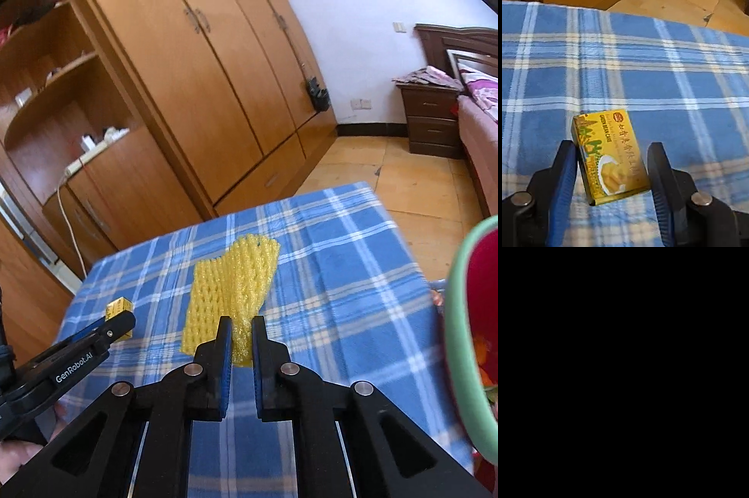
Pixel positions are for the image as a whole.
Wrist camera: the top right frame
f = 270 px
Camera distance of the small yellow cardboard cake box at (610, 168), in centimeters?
11.5 cm
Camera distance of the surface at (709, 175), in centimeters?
19.8 cm
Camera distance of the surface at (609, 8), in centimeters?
128.9 cm
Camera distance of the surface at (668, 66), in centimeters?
26.2 cm
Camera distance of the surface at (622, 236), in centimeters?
16.0 cm
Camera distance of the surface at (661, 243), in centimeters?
16.1 cm
